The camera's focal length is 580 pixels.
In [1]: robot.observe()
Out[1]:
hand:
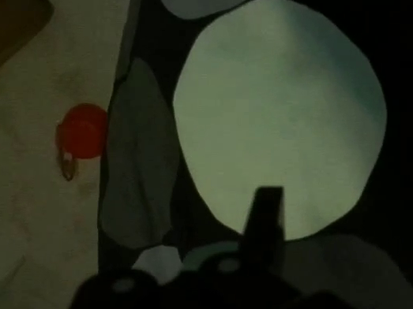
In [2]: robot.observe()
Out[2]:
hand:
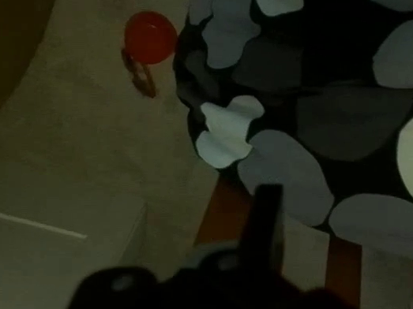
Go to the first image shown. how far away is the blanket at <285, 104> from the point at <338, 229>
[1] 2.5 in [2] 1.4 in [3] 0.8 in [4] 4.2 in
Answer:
[1] 2.5 in
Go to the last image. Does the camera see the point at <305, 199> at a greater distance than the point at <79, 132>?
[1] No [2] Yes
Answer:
[1] No
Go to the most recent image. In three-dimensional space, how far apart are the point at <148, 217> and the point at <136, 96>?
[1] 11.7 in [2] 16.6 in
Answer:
[2] 16.6 in
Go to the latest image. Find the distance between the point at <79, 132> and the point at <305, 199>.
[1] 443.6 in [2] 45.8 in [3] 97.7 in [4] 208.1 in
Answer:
[2] 45.8 in
